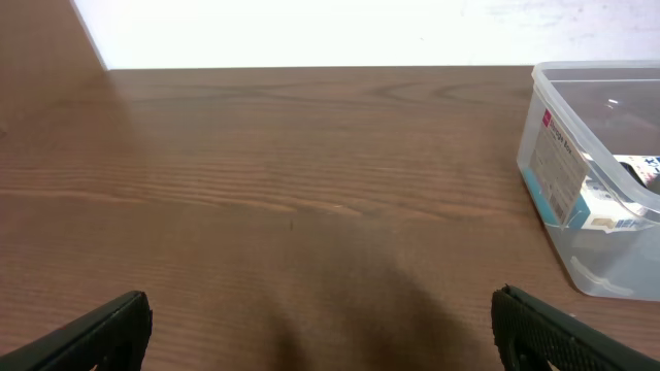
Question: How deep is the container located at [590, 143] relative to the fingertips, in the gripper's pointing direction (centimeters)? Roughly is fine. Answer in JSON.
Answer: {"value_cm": 13}

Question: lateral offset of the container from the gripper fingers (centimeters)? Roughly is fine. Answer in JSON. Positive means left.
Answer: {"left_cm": -16}

